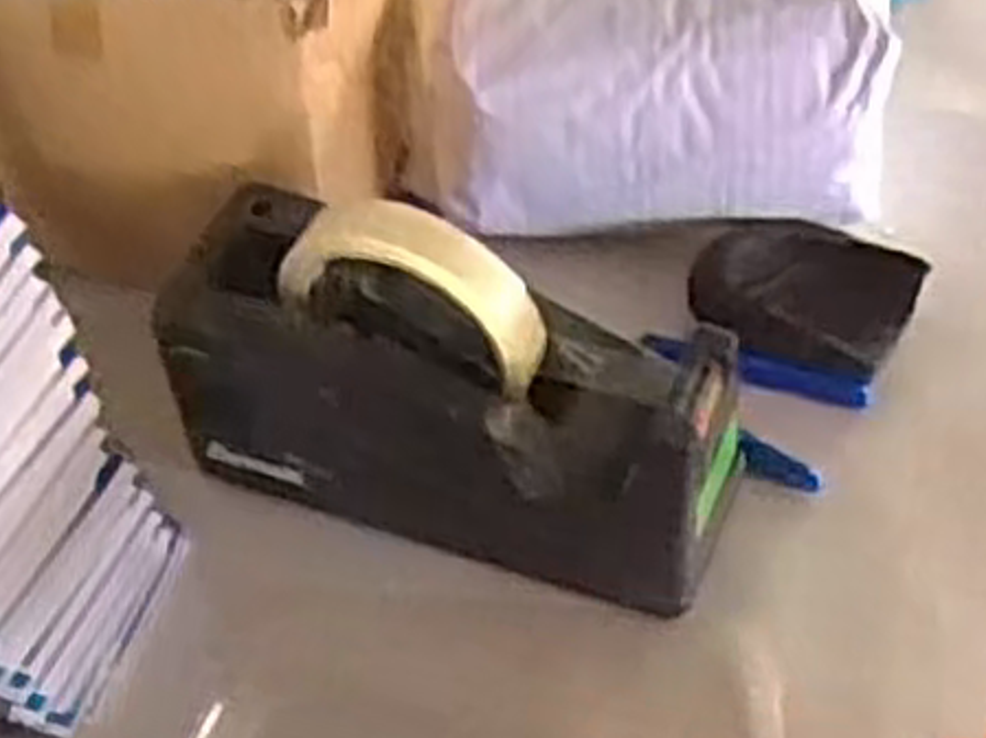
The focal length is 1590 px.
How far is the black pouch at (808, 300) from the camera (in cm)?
66.1
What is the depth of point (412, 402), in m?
0.538
